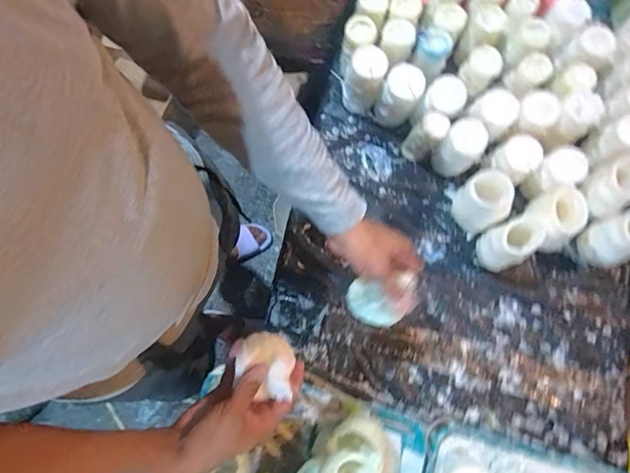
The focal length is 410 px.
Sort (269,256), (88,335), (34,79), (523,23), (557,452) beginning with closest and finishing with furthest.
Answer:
(34,79)
(88,335)
(557,452)
(523,23)
(269,256)

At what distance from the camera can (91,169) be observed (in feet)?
0.821

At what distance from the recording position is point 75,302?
26.0 centimetres

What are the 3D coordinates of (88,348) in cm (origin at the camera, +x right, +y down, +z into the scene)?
(-17.4, 8.6, 31.1)

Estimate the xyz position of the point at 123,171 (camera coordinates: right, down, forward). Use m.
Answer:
(-0.129, -0.044, 0.274)

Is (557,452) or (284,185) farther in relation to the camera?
(557,452)

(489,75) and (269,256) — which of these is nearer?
(489,75)

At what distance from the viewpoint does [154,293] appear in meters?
0.340

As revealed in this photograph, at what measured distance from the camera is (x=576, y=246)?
0.682 metres

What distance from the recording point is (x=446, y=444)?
23.96 inches

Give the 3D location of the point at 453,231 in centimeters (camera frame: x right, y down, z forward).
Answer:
(24.0, -0.9, 70.2)

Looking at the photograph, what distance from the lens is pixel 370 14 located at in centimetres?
65.5

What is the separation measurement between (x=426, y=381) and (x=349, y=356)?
0.127 metres

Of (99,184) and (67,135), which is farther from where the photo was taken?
(99,184)

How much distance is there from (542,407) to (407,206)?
0.382 m

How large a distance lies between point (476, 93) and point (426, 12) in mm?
175

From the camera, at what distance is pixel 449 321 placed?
666mm

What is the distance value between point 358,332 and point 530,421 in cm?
29.7

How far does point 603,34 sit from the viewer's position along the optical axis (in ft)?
2.166

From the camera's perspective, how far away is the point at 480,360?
0.654 metres

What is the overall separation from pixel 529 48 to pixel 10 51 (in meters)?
0.729

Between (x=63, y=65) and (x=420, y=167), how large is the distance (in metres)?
0.604

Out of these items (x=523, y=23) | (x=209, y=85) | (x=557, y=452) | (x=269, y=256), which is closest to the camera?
(x=209, y=85)
